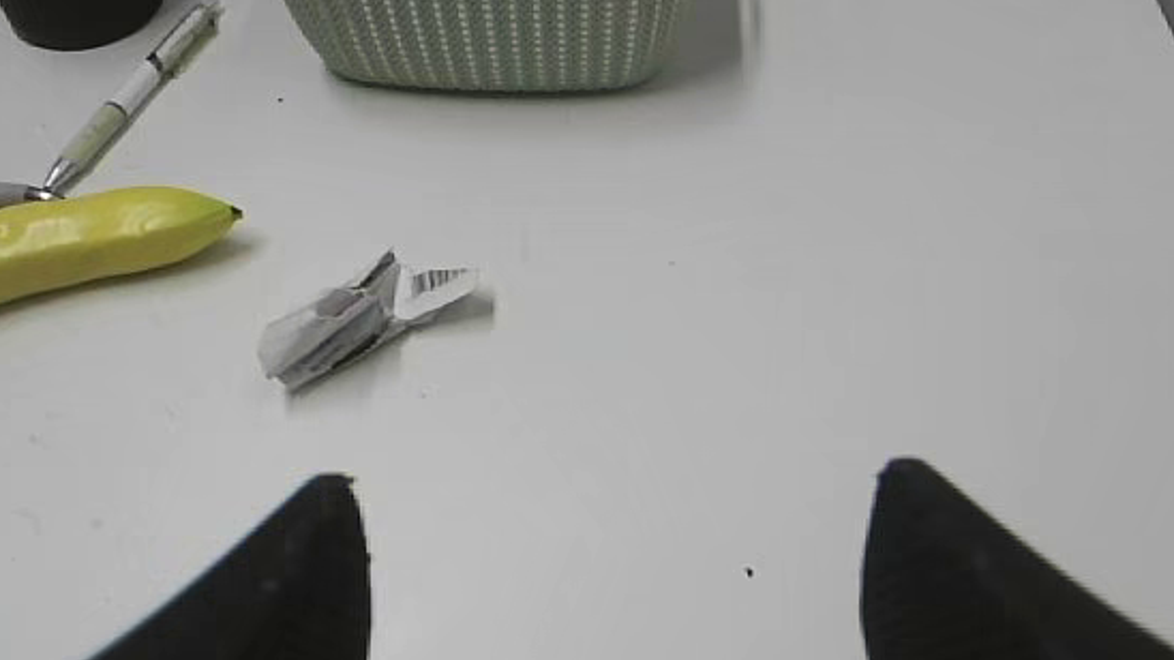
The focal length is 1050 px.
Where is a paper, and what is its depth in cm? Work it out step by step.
Position in the image: (352, 324)
Endpoints: (262, 364), (441, 268)
Apparent size = √((441 − 262)² + (364 − 268)²) = 203 px
True size ≈ 8.4 cm
Distance from the camera = focal length × true size / apparent size = 1050 × 8.4 / 203 = 43.4 cm
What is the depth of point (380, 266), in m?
0.432
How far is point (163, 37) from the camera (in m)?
0.533
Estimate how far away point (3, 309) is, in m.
0.432
